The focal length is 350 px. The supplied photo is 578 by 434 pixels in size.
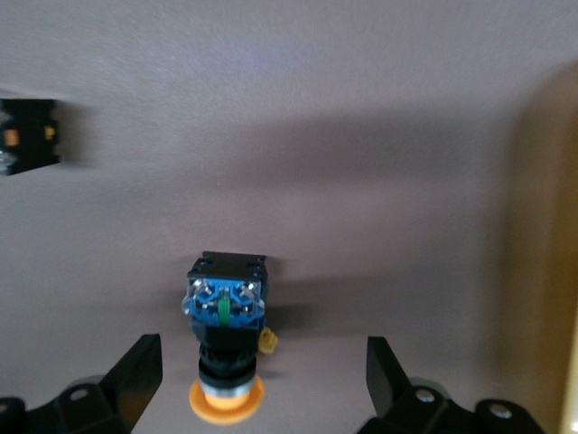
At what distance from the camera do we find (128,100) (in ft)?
0.512

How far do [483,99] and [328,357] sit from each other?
5.98 inches

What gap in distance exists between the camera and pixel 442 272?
0.178 meters

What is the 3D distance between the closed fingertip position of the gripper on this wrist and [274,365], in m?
0.043

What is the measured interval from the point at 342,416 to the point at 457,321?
0.089 meters

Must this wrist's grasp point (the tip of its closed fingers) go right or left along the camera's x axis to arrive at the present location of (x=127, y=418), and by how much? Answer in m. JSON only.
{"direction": "left", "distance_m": 0.045}

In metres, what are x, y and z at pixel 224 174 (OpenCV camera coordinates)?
(-0.032, -0.021, 0.166)

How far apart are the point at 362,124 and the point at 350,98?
0.041 ft

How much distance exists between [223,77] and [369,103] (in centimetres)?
6.5

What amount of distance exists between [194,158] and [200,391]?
0.119 metres

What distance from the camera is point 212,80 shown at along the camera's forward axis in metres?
0.153

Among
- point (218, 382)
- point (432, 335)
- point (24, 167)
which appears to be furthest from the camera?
point (432, 335)

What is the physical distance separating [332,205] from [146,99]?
98 millimetres

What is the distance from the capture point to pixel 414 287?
0.182 m

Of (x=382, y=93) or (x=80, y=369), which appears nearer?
(x=382, y=93)

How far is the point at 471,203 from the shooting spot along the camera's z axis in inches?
6.56

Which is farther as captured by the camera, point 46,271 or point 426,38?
point 46,271

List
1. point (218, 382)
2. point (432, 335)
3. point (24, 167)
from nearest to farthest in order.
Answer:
point (24, 167)
point (218, 382)
point (432, 335)

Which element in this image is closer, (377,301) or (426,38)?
(426,38)

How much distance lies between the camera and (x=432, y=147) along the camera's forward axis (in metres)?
0.160

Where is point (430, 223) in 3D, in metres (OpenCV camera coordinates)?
(0.068, 0.003, 0.171)

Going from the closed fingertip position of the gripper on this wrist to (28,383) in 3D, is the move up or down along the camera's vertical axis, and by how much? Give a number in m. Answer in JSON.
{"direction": "down", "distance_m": 0.038}

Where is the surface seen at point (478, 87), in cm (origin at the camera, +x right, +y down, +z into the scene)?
(8.1, -5.7, 15.1)

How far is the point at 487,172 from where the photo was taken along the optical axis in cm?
16.1

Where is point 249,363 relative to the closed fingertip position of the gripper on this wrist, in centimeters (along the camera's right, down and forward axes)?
(-1.0, 1.2, 0.8)

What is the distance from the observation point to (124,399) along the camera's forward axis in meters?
0.116

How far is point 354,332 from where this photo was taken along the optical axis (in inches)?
7.52
